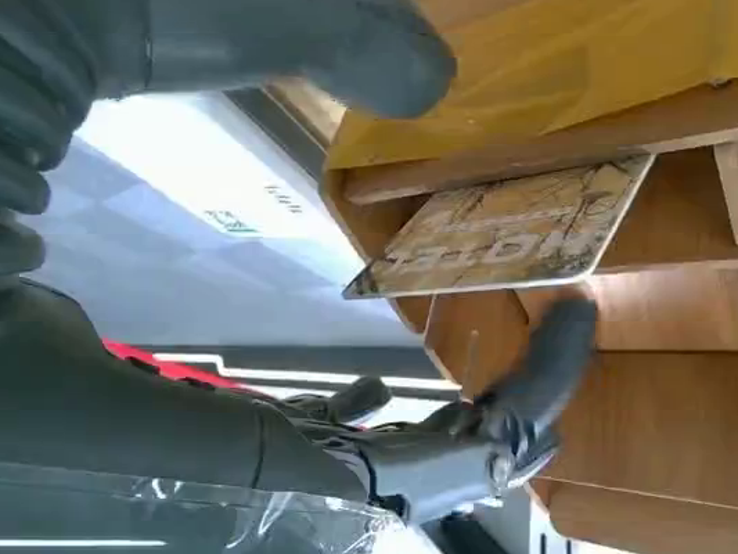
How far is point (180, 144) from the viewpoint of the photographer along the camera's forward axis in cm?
25.2

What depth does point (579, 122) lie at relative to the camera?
0.118 meters

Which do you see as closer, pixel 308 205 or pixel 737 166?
pixel 737 166

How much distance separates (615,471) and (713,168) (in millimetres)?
120

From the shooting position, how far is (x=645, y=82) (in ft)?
0.362

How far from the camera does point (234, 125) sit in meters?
0.231

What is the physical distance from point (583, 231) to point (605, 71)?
1.74 inches

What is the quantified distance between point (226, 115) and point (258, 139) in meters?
0.016

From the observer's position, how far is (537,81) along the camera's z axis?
13.1 cm

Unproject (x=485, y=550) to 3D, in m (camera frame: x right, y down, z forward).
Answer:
(0.238, 0.559, 1.194)

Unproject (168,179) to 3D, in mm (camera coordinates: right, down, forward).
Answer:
(-89, -44, 286)

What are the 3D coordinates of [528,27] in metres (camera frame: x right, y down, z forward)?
(0.039, -0.061, 0.142)

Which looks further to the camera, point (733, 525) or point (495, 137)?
point (733, 525)

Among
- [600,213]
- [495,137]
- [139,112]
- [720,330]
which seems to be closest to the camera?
[600,213]

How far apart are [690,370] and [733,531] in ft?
0.184

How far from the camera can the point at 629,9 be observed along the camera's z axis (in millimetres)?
121

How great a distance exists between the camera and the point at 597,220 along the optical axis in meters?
0.096

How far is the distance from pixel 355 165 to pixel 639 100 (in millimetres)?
75

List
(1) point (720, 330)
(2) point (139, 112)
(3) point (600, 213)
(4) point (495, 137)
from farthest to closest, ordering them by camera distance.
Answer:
(2) point (139, 112) → (1) point (720, 330) → (4) point (495, 137) → (3) point (600, 213)

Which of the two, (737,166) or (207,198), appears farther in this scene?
(207,198)

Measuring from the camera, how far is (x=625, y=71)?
4.53 inches

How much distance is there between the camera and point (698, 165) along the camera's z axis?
126 mm

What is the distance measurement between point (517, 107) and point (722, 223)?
5.1 centimetres
